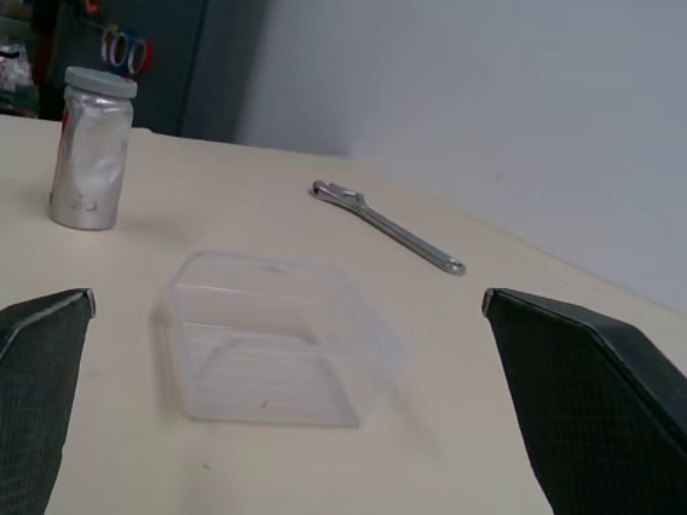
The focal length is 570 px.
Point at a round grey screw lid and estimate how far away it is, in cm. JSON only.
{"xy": [91, 80], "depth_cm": 37.2}
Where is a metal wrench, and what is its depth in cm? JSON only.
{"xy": [332, 194], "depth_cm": 65.2}
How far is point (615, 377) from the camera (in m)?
0.067
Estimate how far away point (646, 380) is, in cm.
6.5
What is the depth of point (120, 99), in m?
0.385
